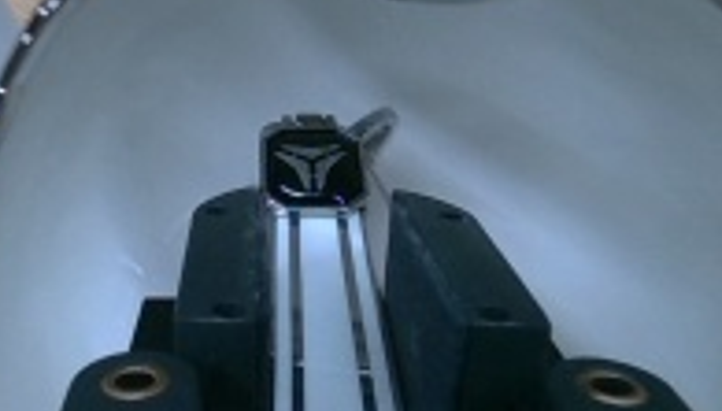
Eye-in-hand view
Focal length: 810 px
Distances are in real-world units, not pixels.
Input: Between the point at x=212, y=294 and the point at x=120, y=283, how far is it?
Output: Roughly 82 millimetres in a straight line.
Input: Find the depth of the point at x=9, y=127.
Output: 126 millimetres from the camera.
Input: Distance, the point at x=194, y=94 to the point at x=49, y=205?
Output: Somewhere around 33 millimetres.
Input: Depth estimate for the point at x=120, y=283, please.
Output: About 155 millimetres.
